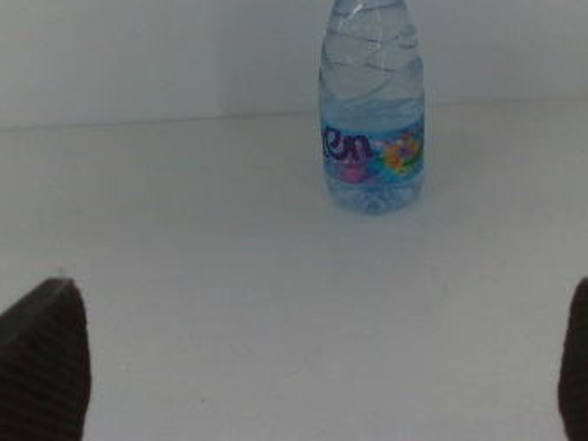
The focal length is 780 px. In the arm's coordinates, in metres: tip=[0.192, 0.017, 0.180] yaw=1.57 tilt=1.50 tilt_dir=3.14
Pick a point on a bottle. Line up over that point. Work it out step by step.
Bottle: at (372, 68)
Going straight down, the gripper lands: below the picture
Gap right in the picture ≈ 0.042 m
Gap up in the picture ≈ 0.340 m
Picture right, in the arm's axes = (cos(yaw), sin(yaw)) = (cos(1.57), sin(1.57)) = (0.001, 1.000)
Picture up, in the arm's axes = (-sin(yaw), cos(yaw)) = (-1.000, 0.001)
Move = gap right * picture right + gap up * picture up = 0.042 * (0.001, 1.000) + 0.340 * (-1.000, 0.001) = (-0.340, 0.042) m
Goal = tip + move = (0.192, 0.017) + (-0.340, 0.042) = (-0.148, 0.059) m
Distance to move = sqrt((-0.340)^2 + 0.042^2) = 0.343 m
Already lined up (within 0.02 m)? 0.343 >= 0.02, so no
